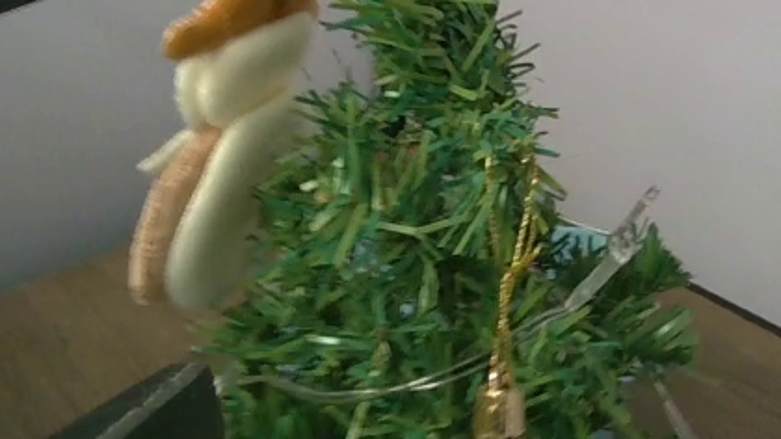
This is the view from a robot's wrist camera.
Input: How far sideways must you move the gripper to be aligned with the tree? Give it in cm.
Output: left: 3.5
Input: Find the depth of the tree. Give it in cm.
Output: 17.7
